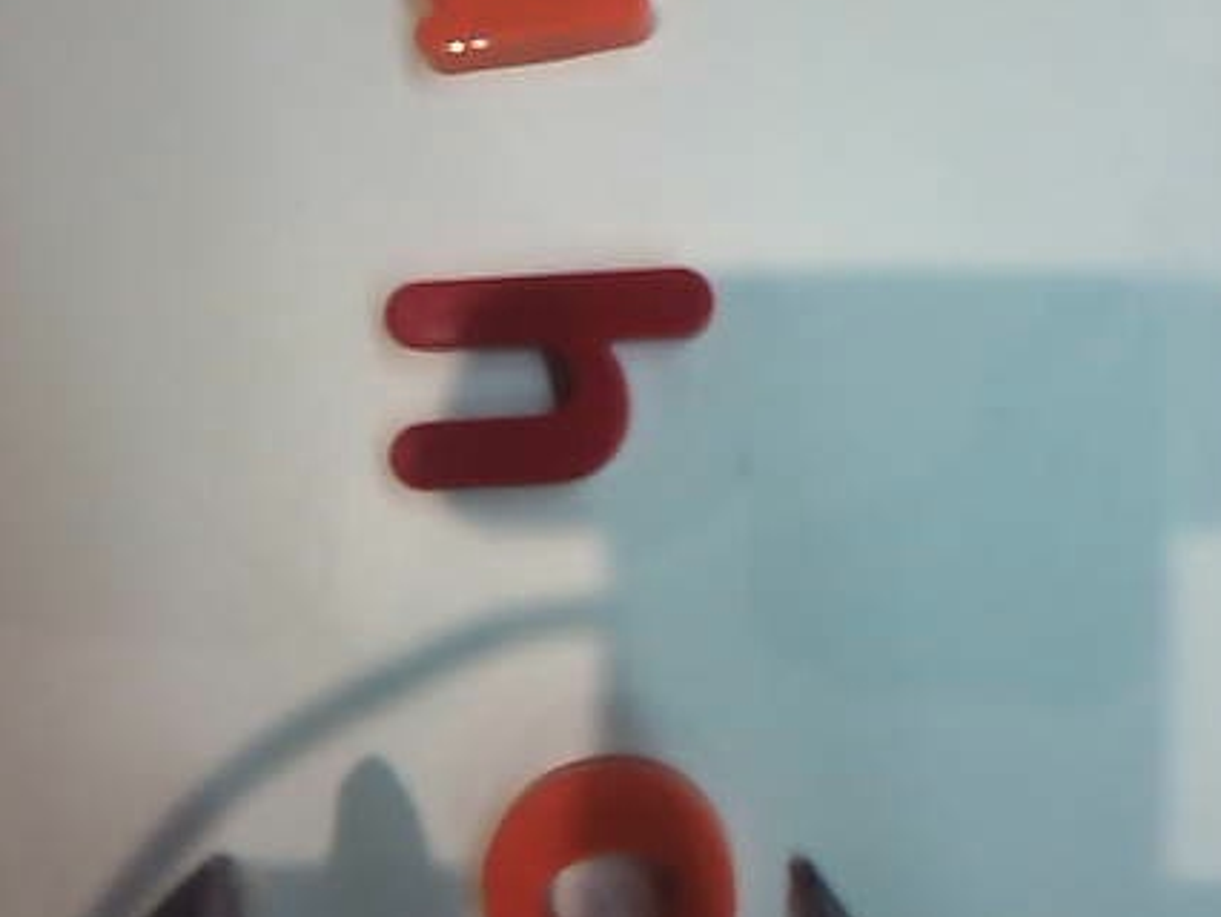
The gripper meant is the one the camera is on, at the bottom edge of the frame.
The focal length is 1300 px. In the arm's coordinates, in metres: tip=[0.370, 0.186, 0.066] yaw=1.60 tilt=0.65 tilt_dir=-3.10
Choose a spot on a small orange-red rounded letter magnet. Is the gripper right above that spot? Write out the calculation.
Small orange-red rounded letter magnet: pixel (574, 10)
Where the gripper would land: (546, 801)
Gap right in the image ≈ 0.001 m
Gap up in the image ≈ 0.076 m
Image right, in the arm's axes = (cos(yaw), sin(yaw)) = (cos(1.60), sin(1.60)) = (-0.029, 1.000)
Image up, in the arm's axes = (-sin(yaw), cos(yaw)) = (-1.000, -0.029)
Move = gap right × image right + gap up × image up = 0.001 × (-0.029, 1.000) + 0.076 × (-1.000, -0.029) = (-0.076, -0.001) m
New position = tip + move = (0.370, 0.186) + (-0.076, -0.001) = (0.294, 0.185) m
Length of the move = √((-0.076)² + (-0.001)²) = 0.076 m
Lined up (within 0.02 m)? 0.076 ≥ 0.02, so no
